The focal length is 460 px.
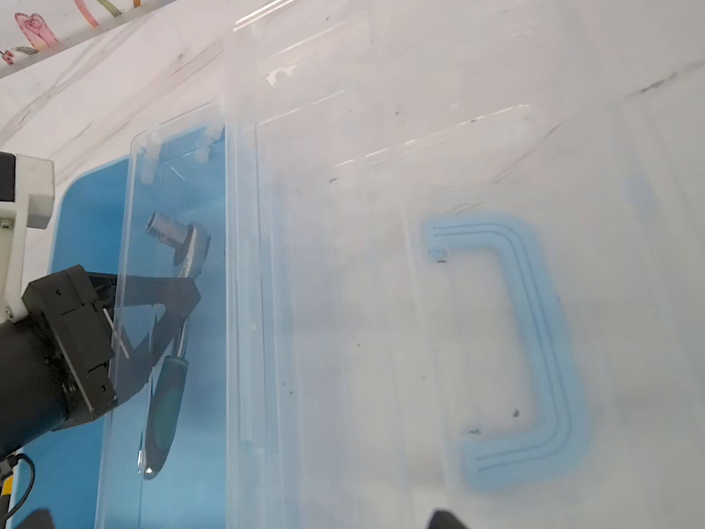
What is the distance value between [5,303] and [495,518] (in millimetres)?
252

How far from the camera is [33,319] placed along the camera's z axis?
0.190 m

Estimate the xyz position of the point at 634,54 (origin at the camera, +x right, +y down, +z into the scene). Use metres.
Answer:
(0.143, -0.103, 0.292)

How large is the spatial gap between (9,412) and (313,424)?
6.23 inches

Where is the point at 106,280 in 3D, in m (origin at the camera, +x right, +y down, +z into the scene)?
(-0.131, 0.008, 0.221)

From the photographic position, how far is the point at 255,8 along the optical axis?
1.345 ft

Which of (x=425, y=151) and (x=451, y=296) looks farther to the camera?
(x=425, y=151)

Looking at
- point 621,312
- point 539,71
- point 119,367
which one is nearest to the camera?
point 119,367

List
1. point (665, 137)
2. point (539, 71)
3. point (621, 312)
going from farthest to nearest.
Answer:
point (539, 71), point (665, 137), point (621, 312)

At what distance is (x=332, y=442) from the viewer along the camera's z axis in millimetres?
256

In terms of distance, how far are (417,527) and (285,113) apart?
0.270m

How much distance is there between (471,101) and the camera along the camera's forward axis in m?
0.310

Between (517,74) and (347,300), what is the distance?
0.160 metres

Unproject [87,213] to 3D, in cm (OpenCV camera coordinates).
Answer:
(-19.6, -3.6, 30.3)

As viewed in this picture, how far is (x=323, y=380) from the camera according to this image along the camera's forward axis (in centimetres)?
26.9

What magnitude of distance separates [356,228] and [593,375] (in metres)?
0.139

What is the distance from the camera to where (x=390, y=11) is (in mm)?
356

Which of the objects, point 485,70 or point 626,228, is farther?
point 485,70

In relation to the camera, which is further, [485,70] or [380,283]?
[485,70]

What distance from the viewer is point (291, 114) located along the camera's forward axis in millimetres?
350

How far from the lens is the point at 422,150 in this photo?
307 millimetres

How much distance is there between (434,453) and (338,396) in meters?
0.056

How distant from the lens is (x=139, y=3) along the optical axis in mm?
508
